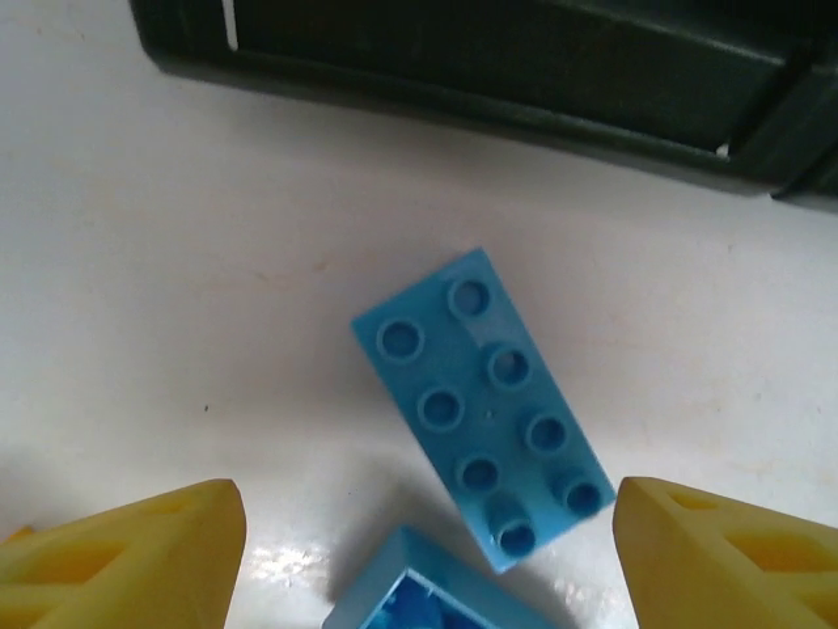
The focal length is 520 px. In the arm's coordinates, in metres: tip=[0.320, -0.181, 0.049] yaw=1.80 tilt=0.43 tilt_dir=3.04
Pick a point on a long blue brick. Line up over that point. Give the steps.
Long blue brick: at (485, 406)
Going straight down, the gripper lands at: (408, 450)
Error right in the picture ≈ 0.014 m
Error up in the picture ≈ 0.014 m
Picture right, in the arm's axes = (cos(yaw), sin(yaw)) = (cos(1.80), sin(1.80)) = (-0.227, 0.974)
Picture up, in the arm's axes = (-sin(yaw), cos(yaw)) = (-0.974, -0.227)
Move = error right × picture right + error up × picture up = 0.014 × (-0.227, 0.974) + 0.014 × (-0.974, -0.227) = (-0.017, 0.010) m
Target = tip + move = (0.320, -0.181) + (-0.017, 0.010) = (0.303, -0.171) m
Distance to move = √((-0.017)² + 0.010²) = 0.01972 m
Lined up before the move (within 0.02 m)? 0.01972 < 0.02, so yes
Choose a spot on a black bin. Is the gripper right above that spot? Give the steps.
Black bin: at (524, 66)
Going straight down, the gripper lands at: (408, 450)
Error right in the picture ≈ 0.017 m
Error up in the picture ≈ 0.077 m
Picture right, in the arm's axes = (cos(yaw), sin(yaw)) = (cos(1.80), sin(1.80)) = (-0.227, 0.974)
Picture up, in the arm's axes = (-sin(yaw), cos(yaw)) = (-0.974, -0.227)
Move = error right × picture right + error up × picture up = 0.017 × (-0.227, 0.974) + 0.077 × (-0.974, -0.227) = (-0.079, -0.001) m
Target = tip + move = (0.320, -0.181) + (-0.079, -0.001) = (0.241, -0.182) m
Distance to move = √((-0.079)² + (-0.001)²) = 0.079 m
Lined up (within 0.02 m)? 0.079 ≥ 0.02, so no
